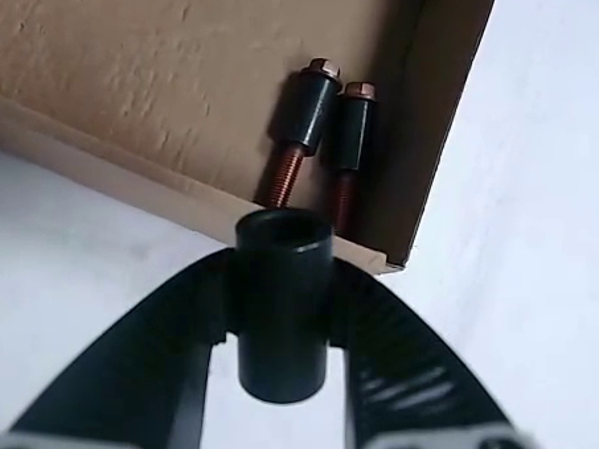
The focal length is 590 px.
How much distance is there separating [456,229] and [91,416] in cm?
23.4

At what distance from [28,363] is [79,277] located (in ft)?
0.120

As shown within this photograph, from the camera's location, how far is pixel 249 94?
0.273 meters

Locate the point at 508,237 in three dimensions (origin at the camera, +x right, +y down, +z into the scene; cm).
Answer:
(10.5, 0.6, 30.0)

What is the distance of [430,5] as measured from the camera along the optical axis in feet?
0.984

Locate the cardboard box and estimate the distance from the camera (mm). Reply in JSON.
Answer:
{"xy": [451, 69], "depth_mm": 249}

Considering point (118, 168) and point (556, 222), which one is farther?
point (556, 222)

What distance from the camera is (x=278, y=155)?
27.1cm

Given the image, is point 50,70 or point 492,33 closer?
point 50,70

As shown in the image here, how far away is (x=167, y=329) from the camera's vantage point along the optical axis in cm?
11.0

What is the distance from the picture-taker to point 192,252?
25.8 cm

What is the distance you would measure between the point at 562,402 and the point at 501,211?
0.095 metres

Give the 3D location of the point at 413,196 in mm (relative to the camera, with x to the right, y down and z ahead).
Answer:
(44, -11, 232)

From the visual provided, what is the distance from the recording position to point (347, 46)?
0.955 feet

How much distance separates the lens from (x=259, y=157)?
26.9cm

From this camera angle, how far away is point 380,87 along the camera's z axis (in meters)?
0.292

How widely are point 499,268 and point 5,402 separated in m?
0.223

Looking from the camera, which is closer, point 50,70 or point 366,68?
point 50,70
